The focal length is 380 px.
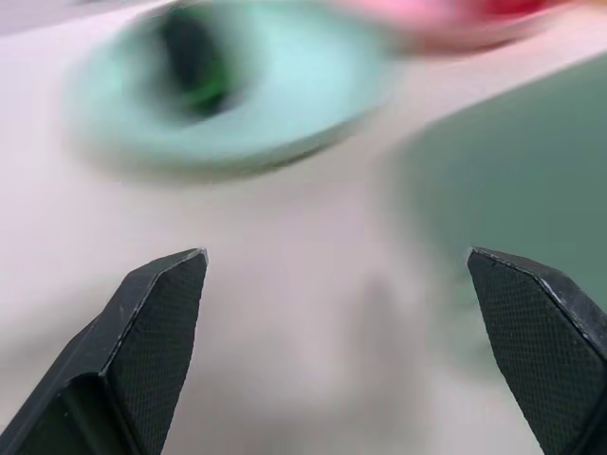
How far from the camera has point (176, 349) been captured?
0.261ft

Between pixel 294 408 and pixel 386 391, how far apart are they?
30mm

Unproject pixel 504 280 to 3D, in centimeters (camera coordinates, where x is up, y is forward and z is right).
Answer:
(-1.2, 8.4, 4.6)

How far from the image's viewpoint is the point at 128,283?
0.239 ft

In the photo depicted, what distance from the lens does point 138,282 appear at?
0.073 m

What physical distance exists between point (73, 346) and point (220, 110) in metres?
0.191

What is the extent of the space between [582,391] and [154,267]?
0.270 feet

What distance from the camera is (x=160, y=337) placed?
0.072 meters

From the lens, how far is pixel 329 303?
141 mm

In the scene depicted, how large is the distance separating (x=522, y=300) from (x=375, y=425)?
0.203 feet

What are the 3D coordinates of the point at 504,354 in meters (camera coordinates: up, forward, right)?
(-0.029, 0.085, 0.046)

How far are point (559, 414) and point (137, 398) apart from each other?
0.245 feet

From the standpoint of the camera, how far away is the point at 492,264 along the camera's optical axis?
89mm

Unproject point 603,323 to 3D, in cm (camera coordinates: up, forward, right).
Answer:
(-1.6, 6.4, 5.2)

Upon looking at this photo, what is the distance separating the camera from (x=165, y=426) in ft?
0.236

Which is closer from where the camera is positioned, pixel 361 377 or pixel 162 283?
pixel 162 283

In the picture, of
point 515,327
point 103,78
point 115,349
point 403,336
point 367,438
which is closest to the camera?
point 115,349

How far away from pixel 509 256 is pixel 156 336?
0.080 meters

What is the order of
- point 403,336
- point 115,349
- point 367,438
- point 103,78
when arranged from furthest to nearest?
point 103,78, point 403,336, point 367,438, point 115,349

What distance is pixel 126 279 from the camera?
0.075 meters

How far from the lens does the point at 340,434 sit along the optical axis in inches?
4.39

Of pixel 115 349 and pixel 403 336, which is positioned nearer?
pixel 115 349
